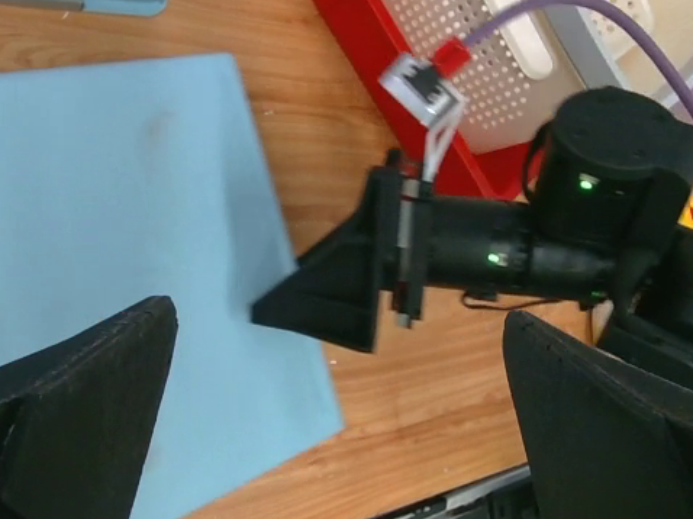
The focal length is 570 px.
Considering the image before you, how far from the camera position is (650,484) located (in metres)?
0.079

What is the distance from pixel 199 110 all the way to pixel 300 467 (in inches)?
11.36

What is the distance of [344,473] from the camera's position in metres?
0.481

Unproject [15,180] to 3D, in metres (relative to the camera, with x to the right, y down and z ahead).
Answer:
(-0.174, -0.042, 0.292)

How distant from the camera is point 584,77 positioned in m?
0.418

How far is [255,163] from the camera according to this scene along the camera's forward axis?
36.8 centimetres

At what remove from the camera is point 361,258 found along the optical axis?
0.990 ft

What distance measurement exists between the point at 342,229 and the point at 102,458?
207mm

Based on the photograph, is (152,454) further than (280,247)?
No

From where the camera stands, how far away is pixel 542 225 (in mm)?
292

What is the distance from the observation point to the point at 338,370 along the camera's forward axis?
1.606 ft

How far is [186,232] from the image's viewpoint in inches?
13.30

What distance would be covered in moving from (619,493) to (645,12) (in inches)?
28.57

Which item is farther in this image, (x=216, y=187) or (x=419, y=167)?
(x=216, y=187)

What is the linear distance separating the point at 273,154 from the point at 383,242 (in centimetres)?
21.7

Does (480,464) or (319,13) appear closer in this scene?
(319,13)

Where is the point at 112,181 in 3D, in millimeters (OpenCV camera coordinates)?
(-133, -44, 319)

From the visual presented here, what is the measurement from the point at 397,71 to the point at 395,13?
24.3cm

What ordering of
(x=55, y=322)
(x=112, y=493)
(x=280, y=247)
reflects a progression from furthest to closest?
1. (x=280, y=247)
2. (x=55, y=322)
3. (x=112, y=493)

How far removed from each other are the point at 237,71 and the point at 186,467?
248 millimetres

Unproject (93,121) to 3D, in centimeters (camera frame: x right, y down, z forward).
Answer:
(-14.4, -7.9, 31.7)

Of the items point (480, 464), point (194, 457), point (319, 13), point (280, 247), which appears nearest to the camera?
point (194, 457)

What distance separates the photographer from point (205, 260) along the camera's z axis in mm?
342
